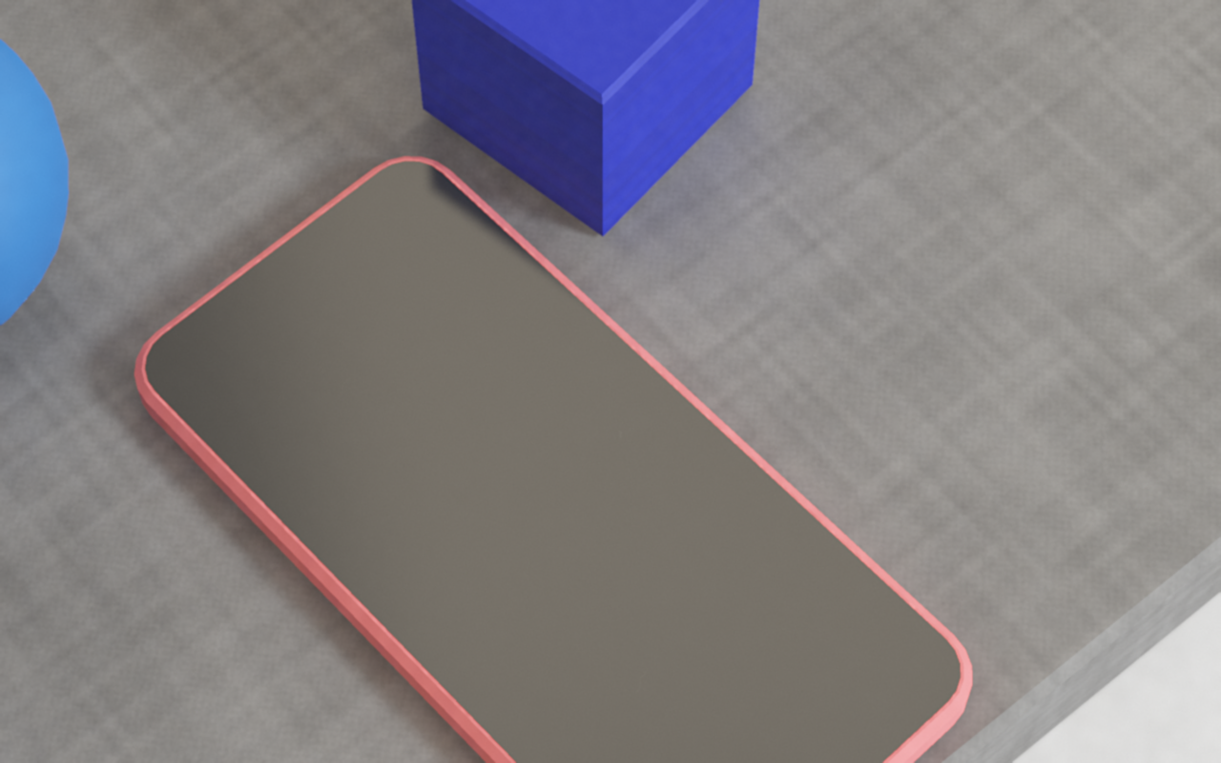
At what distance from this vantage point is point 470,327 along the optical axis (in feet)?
1.537

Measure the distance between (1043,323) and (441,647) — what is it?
0.125m

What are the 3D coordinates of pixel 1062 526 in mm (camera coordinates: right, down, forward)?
(77, 25, 459)

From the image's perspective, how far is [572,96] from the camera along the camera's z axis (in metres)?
0.455

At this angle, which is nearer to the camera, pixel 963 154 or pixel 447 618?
pixel 447 618

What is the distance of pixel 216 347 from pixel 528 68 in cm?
7.3

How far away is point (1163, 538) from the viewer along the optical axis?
0.458m

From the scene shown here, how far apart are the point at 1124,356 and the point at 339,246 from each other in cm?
14.1

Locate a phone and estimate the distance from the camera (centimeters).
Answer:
[535, 502], 45.2 centimeters

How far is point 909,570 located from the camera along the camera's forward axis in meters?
0.455

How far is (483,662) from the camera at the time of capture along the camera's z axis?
43.8 cm

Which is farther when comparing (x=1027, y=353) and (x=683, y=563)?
(x=1027, y=353)

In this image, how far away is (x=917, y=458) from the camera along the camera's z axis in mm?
466

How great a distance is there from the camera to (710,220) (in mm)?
489

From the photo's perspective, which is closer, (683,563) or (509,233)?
(683,563)

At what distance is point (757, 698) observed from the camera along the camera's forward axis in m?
0.435

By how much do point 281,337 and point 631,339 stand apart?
61 millimetres

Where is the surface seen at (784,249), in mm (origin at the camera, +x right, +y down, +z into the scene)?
(32, -24, 486)
